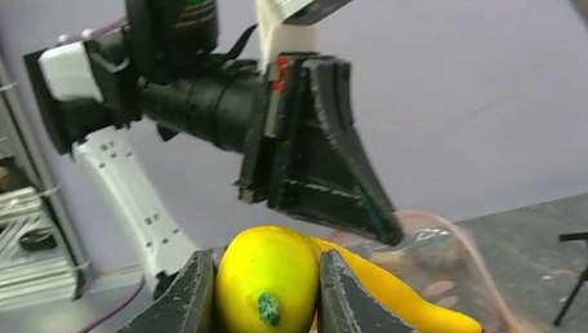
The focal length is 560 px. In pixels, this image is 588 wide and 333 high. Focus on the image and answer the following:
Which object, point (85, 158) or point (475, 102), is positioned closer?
point (85, 158)

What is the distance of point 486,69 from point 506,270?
12.53 inches

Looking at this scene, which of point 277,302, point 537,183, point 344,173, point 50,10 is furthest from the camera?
point 537,183

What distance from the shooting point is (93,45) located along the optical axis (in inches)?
17.48

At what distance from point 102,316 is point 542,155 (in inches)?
29.53

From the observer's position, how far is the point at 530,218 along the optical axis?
83.6 cm

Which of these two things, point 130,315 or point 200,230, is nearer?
point 130,315

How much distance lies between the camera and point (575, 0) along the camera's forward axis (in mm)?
542

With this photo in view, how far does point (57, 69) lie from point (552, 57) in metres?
0.709

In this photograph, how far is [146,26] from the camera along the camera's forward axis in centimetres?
37.6

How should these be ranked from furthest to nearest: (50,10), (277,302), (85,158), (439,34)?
(439,34) → (50,10) → (85,158) → (277,302)

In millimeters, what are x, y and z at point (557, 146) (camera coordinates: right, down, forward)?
(430, -32, 926)

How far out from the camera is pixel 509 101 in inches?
35.18

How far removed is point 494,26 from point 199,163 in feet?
1.639

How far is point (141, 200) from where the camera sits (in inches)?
24.54

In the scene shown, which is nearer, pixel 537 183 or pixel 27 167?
pixel 27 167

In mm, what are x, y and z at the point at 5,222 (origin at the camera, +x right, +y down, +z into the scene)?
(-683, 133, 1287)

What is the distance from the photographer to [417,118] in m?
0.895

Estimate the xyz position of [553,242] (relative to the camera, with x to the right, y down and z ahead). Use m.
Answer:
(0.357, 0.105, 0.772)

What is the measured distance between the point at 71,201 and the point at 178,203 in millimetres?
174

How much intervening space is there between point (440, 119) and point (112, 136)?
1.674 feet

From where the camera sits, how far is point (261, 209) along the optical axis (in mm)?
942

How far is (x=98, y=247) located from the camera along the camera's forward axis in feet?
3.070
